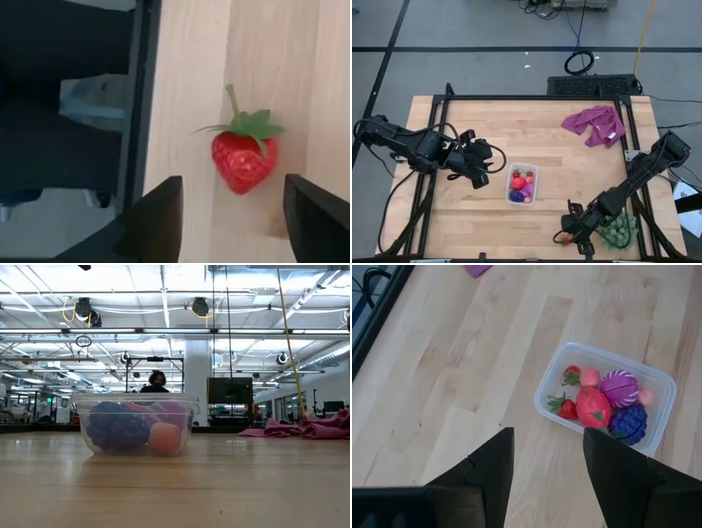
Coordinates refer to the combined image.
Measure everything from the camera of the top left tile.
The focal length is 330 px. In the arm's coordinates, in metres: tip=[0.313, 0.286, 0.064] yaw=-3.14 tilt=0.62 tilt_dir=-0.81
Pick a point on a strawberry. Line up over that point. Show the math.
Strawberry: at (243, 159)
Going straight down, the gripper lands at: (267, 179)
Offset right in the image ~ -0.008 m
Offset up in the image ~ 0.009 m
Image right, in the arm's axes = (cos(yaw), sin(yaw)) = (cos(-3.14), sin(-3.14)) = (-1.000, -0.002)
Image up, in the arm's axes = (-sin(yaw), cos(yaw)) = (0.002, -1.000)
Move = offset right * image right + offset up * image up = -0.008 * (-1.000, -0.002) + 0.009 * (0.002, -1.000) = (0.008, -0.009) m
Target = tip + move = (0.313, 0.286) + (0.008, -0.009) = (0.321, 0.277) m
Length of the move = sqrt(0.008**2 + (-0.009)**2) = 0.012 m
Lined up before the move (within 0.02 m)? 0.012 < 0.02, so yes
